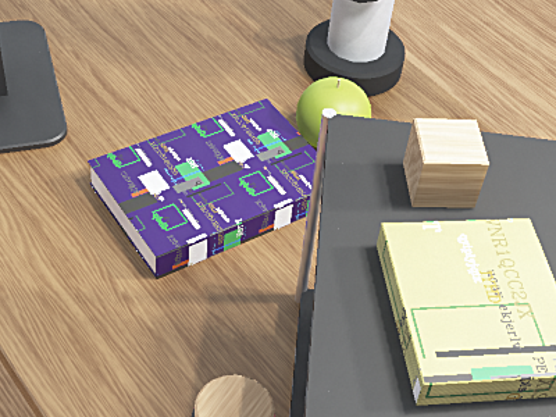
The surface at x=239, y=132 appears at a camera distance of 39.7 in.
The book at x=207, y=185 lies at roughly 37.4 in from the camera.
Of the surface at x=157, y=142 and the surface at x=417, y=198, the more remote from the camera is the surface at x=157, y=142.
